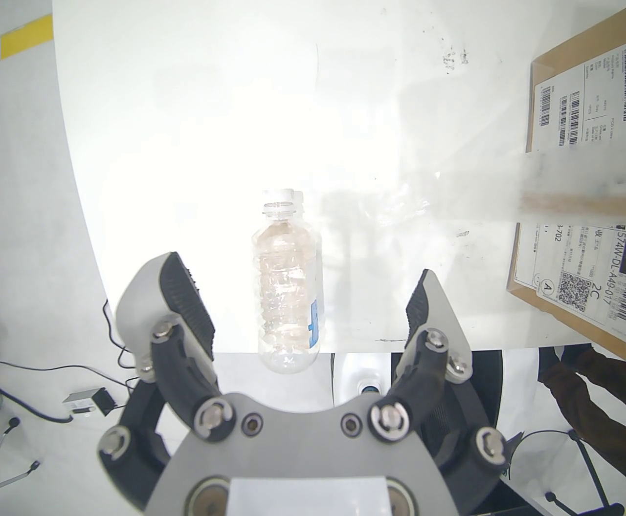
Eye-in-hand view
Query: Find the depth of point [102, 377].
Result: 108.5 centimetres
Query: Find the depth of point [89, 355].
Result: 105.5 centimetres
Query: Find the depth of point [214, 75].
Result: 22.0 centimetres
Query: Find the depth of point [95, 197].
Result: 25.8 centimetres
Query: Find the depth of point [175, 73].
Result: 22.1 centimetres
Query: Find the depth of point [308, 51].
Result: 21.1 centimetres
